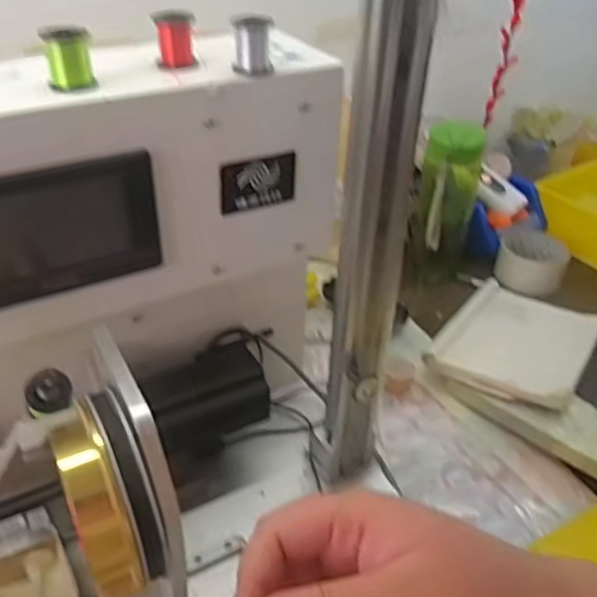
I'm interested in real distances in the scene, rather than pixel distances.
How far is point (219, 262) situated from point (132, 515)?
19.3 cm

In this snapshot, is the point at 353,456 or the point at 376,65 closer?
the point at 376,65

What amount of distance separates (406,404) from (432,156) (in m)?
0.29

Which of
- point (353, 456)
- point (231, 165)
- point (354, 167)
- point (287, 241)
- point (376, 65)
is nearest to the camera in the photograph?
point (376, 65)

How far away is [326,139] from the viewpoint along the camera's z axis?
1.476ft

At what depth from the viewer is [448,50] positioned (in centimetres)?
120.7

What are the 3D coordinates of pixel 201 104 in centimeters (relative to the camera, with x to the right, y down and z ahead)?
(-6.0, -12.1, 39.3)

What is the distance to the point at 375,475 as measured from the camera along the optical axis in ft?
1.81

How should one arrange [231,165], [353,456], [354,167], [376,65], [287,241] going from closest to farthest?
[376,65], [354,167], [231,165], [287,241], [353,456]

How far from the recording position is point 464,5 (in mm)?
1129

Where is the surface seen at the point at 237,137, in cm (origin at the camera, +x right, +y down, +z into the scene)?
(-4.0, -10.6, 41.6)

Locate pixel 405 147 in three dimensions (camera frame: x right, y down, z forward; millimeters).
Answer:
(64, -90, 376)

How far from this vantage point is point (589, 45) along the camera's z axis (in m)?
1.05

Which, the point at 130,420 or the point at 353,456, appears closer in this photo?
the point at 130,420

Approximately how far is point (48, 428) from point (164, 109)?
207 mm

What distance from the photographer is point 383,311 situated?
1.499ft

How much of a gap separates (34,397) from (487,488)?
1.278 ft

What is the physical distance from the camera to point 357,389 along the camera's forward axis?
1.520ft

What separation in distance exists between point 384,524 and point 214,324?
30.3 centimetres

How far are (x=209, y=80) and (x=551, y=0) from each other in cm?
88.5

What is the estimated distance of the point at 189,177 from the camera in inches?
16.36

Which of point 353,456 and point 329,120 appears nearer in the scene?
point 329,120

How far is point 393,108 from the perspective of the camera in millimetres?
356
